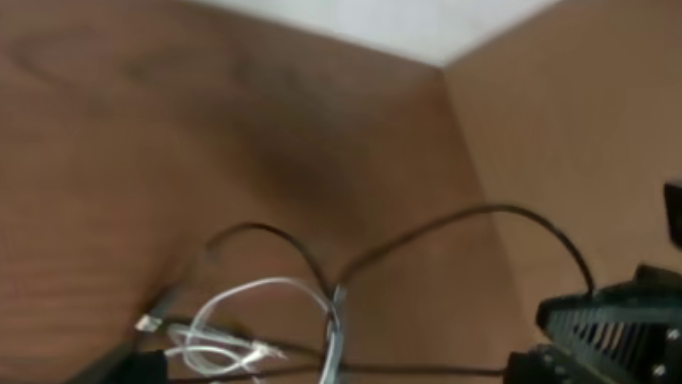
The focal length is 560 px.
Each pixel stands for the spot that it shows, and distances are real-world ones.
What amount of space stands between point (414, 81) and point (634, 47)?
35.9 cm

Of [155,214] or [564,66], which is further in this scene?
[564,66]

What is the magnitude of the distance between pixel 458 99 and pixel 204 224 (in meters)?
0.679

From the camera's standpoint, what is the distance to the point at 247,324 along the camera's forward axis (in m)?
0.542

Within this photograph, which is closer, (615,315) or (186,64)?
(615,315)

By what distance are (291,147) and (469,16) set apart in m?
0.434

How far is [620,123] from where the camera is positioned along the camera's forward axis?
2.986 ft

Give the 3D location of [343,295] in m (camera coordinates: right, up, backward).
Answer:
(0.003, -0.121, -0.662)

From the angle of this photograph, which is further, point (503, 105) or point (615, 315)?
point (503, 105)

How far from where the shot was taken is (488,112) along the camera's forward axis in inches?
41.17

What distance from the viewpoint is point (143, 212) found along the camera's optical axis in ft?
1.630

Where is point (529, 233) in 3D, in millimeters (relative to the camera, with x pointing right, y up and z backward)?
(340, -74, -1014)

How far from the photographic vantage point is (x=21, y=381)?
0.382m

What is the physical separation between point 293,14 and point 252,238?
32.8 cm

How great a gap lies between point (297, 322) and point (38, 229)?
0.272m

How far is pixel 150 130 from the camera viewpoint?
0.533 m

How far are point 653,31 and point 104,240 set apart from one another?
0.855 m

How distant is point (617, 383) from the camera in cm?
30.8

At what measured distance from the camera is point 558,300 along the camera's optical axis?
0.311 meters

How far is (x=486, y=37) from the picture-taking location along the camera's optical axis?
1.032 metres

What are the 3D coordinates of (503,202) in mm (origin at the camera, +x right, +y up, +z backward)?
(300, -19, -1038)

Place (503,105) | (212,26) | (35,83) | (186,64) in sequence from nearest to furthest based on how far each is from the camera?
(35,83), (186,64), (212,26), (503,105)

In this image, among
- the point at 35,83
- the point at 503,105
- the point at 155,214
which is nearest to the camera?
the point at 35,83
